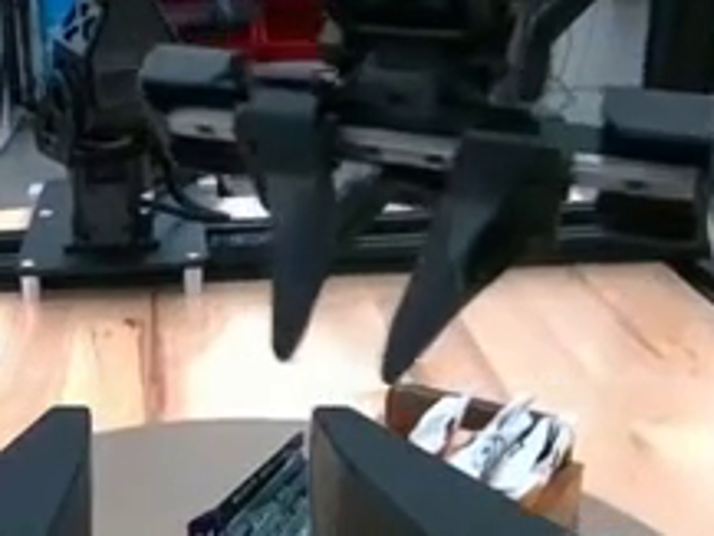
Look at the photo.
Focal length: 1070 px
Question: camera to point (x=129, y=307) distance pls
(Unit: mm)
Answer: 666 mm

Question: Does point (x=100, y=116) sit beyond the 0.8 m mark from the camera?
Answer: no

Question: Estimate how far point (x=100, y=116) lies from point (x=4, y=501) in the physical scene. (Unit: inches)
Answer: 23.3 in

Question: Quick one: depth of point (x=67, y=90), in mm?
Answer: 646 mm

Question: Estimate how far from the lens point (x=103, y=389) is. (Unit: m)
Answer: 0.563 m

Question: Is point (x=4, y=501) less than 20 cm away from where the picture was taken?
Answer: yes

